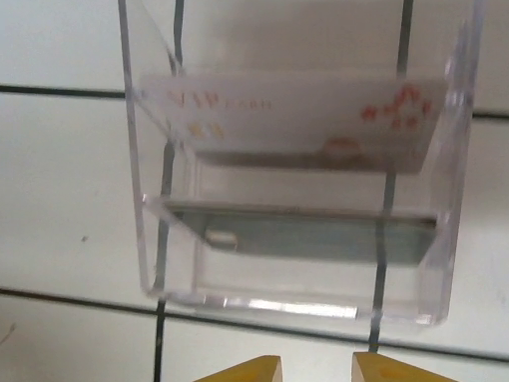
In the image, to move the whitish credit card at [298, 120] to the dark card at [308, 234], is the direction down or up?
=> down
Along the gripper's pointing axis, does a displacement of 40 mm bring the fingertips beyond the plane level with the whitish credit card at [298, 120]? Yes or no?
=> no
Would the fingertips stop short of the dark card at [308, 234] with the gripper advancing 36 mm? Yes or no?
=> yes
